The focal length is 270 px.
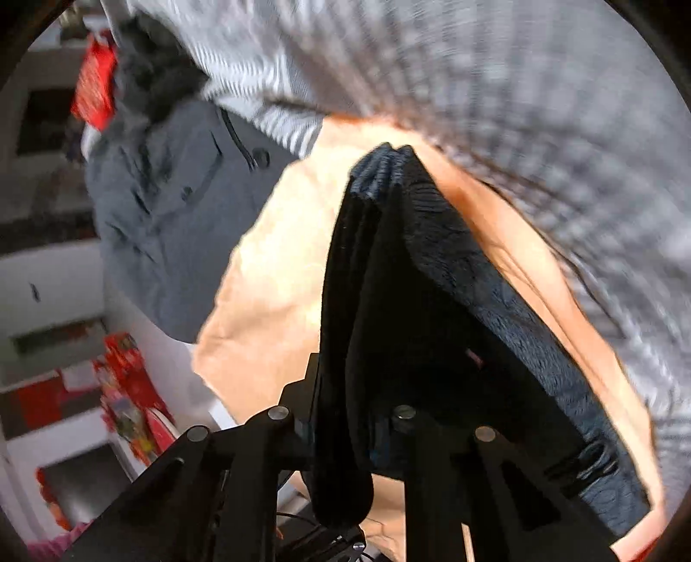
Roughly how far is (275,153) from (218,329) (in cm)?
21.9

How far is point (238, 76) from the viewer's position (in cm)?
20.5

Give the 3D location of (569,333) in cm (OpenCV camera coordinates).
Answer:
(16.9, 2.9, 14.3)

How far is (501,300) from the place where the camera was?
15.0 centimetres

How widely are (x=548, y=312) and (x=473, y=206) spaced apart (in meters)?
0.096

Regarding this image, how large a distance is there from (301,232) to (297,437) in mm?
199

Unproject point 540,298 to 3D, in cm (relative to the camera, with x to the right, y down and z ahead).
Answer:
(14.3, 0.3, 15.3)

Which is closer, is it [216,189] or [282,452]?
[282,452]

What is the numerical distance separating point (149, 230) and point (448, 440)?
500mm

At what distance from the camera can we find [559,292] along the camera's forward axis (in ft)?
0.456

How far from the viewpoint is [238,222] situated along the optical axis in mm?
280

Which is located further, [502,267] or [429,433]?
[502,267]

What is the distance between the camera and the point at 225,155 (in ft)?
0.933

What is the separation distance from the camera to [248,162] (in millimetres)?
268

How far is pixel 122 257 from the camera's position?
38.7 centimetres

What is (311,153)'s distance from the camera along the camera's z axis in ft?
0.745
